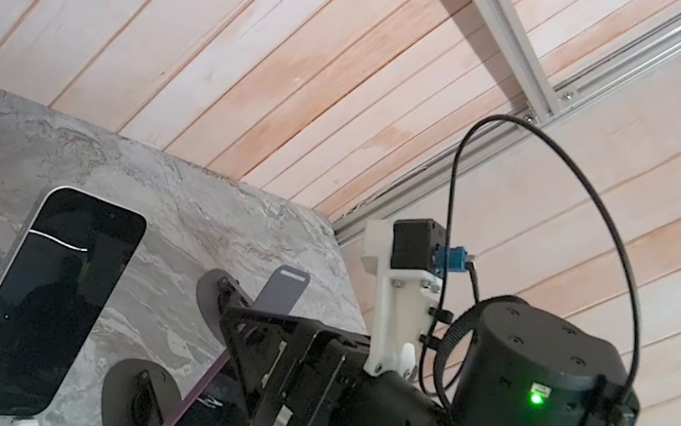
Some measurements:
pixel (677, 353) depth estimate:
75.7 centimetres
camera-to-pixel (577, 23) distance:
73.6 centimetres
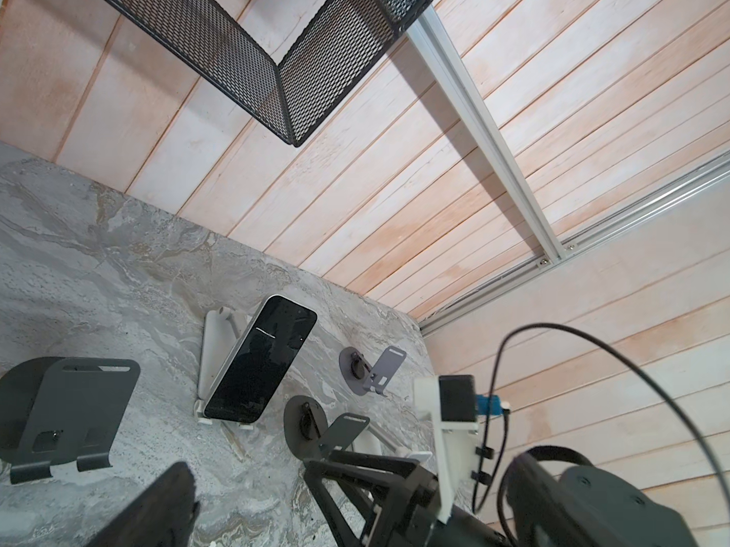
pixel (666, 383) depth estimate:
68.4 centimetres
camera-to-pixel (576, 369) distance:
77.4 centimetres
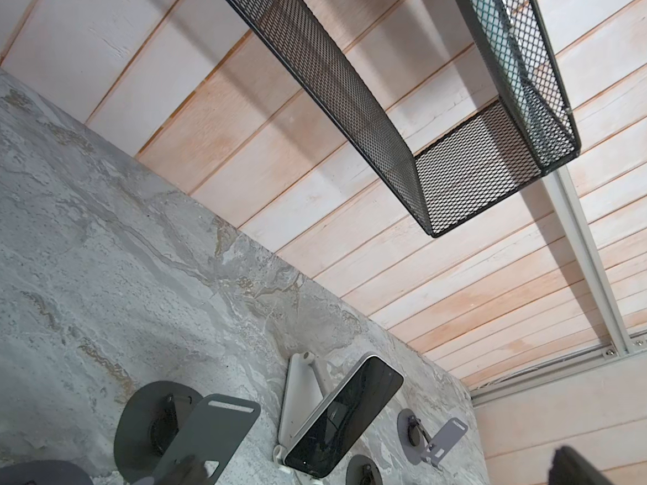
pixel (131, 136) depth estimate:
43.4 centimetres
camera-to-pixel (426, 368) distance:
77.6 centimetres
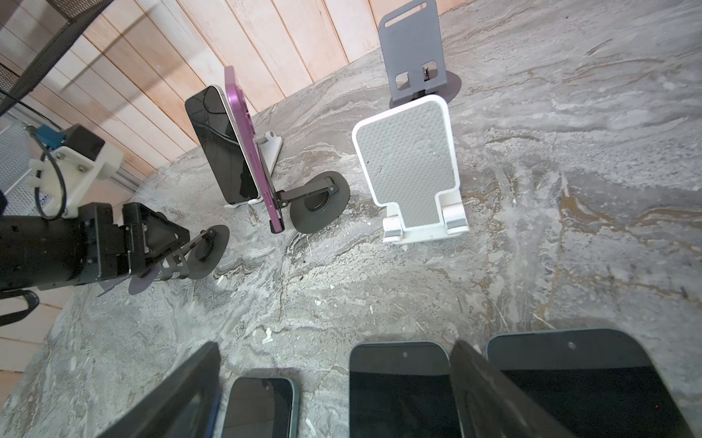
pixel (574, 130) depth estimate:
20.1 centimetres
camera-to-pixel (173, 163) distance:
65.3 centimetres
